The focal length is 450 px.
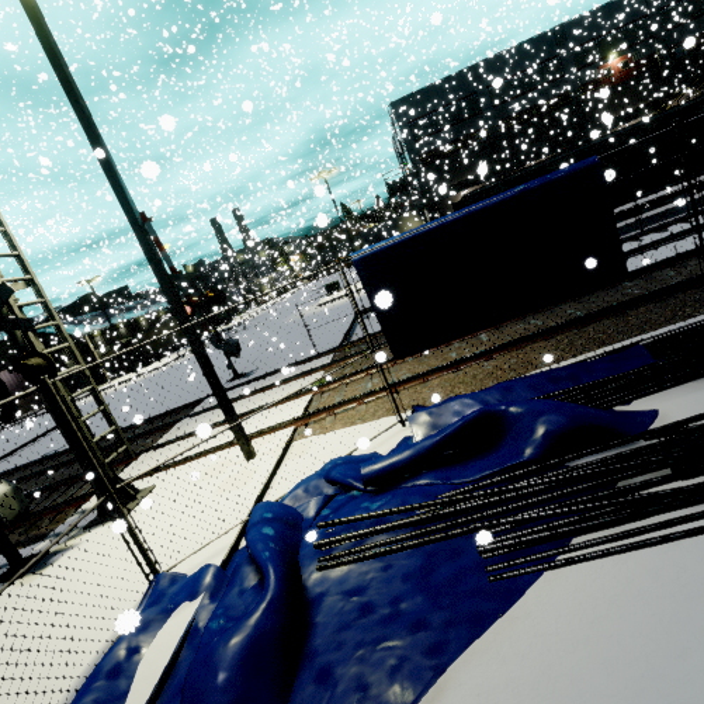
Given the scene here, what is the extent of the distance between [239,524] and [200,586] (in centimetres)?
123

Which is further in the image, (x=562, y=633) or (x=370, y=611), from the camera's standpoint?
(x=370, y=611)

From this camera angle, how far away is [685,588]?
3.34 meters

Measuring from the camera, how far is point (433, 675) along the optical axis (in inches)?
134

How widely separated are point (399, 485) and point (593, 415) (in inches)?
99.8

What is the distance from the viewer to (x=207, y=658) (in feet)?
12.7

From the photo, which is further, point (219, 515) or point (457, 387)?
point (457, 387)

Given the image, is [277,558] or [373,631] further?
[277,558]

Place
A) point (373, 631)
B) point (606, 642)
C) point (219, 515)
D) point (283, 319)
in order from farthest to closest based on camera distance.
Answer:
point (283, 319) > point (219, 515) > point (373, 631) > point (606, 642)

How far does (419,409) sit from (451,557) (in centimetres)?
328

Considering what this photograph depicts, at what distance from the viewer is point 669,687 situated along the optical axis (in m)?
2.77

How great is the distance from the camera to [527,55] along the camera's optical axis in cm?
4238

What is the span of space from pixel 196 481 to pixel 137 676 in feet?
15.9

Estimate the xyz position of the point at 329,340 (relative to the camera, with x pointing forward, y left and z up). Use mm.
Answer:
(19145, 954, 464)

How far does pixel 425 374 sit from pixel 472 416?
356 cm

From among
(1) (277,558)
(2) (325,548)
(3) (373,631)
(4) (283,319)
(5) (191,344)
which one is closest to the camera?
(3) (373,631)

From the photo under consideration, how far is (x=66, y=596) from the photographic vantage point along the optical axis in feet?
22.0

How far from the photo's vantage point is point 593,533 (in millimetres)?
4161

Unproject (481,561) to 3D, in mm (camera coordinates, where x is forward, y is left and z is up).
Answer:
(4352, -1261, -2046)

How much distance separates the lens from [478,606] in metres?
3.87

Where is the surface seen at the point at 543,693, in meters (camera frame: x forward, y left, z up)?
(3.03, -1.30, -2.33)

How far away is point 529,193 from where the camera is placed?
6.79 metres

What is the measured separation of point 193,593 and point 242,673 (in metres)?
2.04
